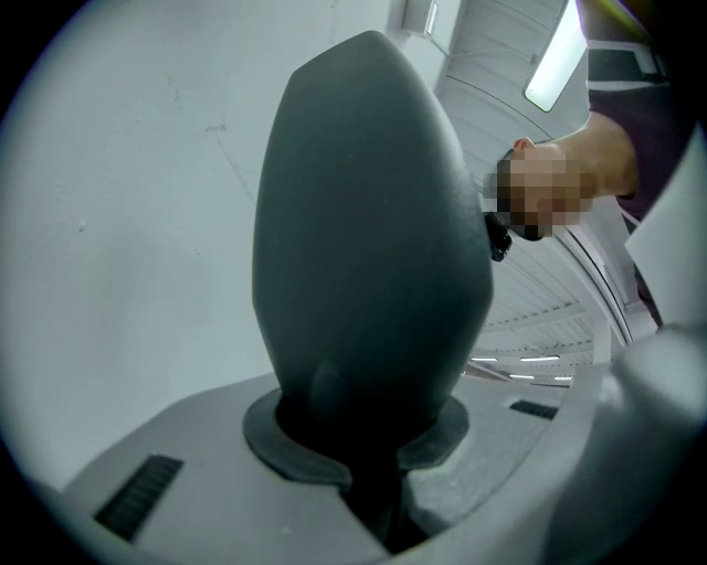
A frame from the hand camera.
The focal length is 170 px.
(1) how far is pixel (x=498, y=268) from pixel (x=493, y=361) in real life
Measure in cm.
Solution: 481 centimeters.
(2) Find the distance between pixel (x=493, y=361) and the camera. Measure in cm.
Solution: 440 centimeters.
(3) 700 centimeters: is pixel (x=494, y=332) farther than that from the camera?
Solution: No.
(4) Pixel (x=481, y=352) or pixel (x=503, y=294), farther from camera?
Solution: Pixel (x=481, y=352).
